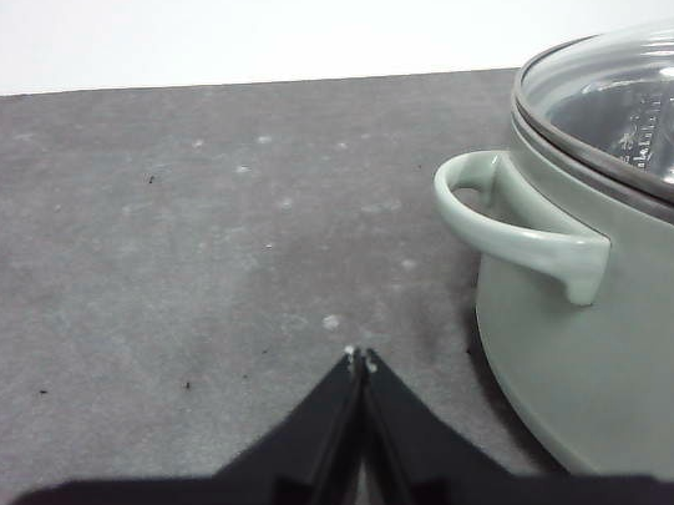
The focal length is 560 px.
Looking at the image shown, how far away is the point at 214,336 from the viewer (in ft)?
1.078

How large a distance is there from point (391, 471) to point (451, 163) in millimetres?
153

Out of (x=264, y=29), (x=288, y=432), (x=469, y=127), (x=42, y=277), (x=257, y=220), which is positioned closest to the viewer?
(x=288, y=432)

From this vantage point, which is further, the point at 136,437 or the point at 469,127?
the point at 469,127

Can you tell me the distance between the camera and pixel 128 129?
61.4cm

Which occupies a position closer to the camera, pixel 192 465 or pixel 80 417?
pixel 192 465

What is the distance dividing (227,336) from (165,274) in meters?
0.082

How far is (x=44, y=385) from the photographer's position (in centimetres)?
30.3

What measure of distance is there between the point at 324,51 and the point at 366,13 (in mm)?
70

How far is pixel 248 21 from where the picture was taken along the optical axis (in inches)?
27.65

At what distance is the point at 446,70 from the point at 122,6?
0.406m

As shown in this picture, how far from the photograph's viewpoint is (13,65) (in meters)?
0.715

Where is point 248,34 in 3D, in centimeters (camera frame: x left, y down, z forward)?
(10.9, -27.1, 71.0)

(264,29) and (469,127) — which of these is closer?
(469,127)

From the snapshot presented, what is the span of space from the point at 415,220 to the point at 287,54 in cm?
39.5

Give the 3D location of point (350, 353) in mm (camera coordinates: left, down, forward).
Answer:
(-3, 24, 132)

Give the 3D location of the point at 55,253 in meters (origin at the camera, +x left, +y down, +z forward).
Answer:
(0.199, 0.001, 0.412)

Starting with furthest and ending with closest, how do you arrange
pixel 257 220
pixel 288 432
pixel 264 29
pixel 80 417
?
pixel 264 29 > pixel 257 220 > pixel 80 417 > pixel 288 432

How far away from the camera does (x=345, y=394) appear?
105 millimetres

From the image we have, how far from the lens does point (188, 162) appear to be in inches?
21.03

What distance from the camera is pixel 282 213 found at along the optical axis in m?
0.445

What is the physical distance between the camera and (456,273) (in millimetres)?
366

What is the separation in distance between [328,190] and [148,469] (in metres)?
0.276
